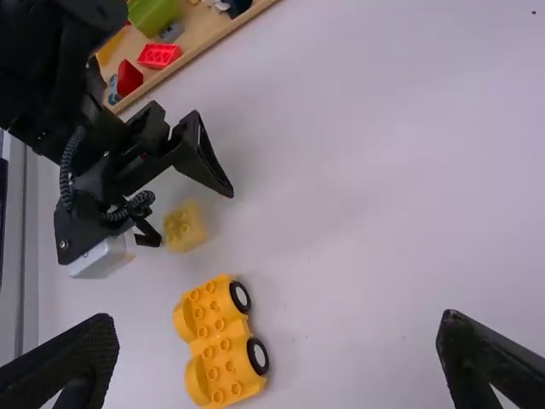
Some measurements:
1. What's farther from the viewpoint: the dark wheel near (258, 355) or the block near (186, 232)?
block
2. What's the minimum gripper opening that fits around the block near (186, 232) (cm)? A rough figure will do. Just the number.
4
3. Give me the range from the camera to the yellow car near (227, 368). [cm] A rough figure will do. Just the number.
25
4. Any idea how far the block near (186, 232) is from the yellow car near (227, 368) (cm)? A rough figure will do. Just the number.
13
